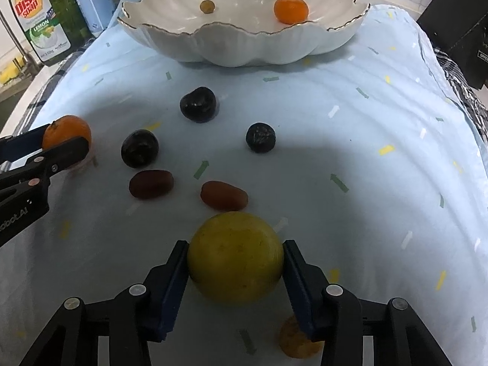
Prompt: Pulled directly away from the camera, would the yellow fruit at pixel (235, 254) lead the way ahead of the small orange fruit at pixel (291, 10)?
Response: No

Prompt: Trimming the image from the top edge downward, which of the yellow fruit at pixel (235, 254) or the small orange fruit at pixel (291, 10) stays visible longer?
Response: The yellow fruit

